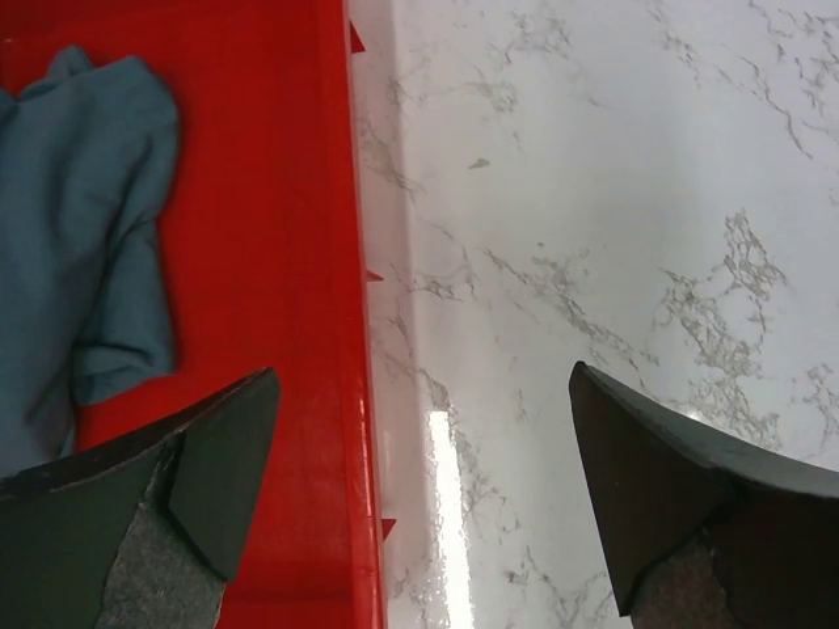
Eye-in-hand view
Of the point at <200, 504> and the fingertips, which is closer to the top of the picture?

The fingertips are closer to the top edge than the point at <200, 504>.

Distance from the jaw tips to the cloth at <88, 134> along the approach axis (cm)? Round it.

Approx. 21 cm.

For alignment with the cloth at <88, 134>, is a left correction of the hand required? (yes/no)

Yes

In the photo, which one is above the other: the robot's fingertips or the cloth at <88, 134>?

In the photo, the cloth at <88, 134> is above the robot's fingertips.

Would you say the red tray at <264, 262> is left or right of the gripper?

Confirmed: left.

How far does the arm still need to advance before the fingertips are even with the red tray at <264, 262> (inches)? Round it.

6 in from the fingertips.

